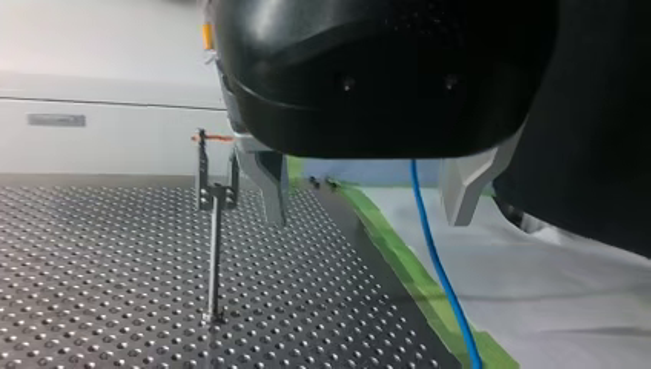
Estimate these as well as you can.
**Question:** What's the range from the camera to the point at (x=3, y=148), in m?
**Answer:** 1.062 m.

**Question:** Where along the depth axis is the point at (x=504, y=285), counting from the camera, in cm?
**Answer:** 54.9 cm.

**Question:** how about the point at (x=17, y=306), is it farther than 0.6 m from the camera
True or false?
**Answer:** False.

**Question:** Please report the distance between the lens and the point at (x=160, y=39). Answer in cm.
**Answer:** 123.2 cm.

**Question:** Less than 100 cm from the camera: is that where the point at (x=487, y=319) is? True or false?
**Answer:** True.

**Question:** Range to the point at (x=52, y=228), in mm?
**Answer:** 534 mm.

